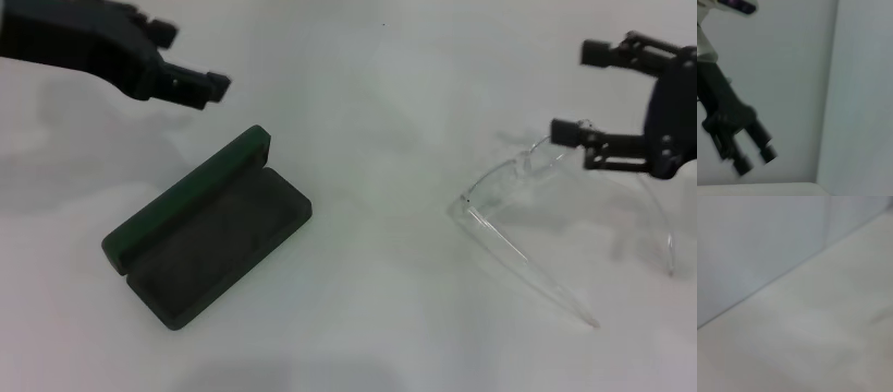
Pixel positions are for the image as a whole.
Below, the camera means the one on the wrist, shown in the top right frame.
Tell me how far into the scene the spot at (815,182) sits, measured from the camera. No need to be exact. 91 centimeters
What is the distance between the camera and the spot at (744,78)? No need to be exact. 80 centimeters
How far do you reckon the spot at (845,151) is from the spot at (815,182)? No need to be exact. 18 centimeters
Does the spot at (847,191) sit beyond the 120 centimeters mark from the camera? no
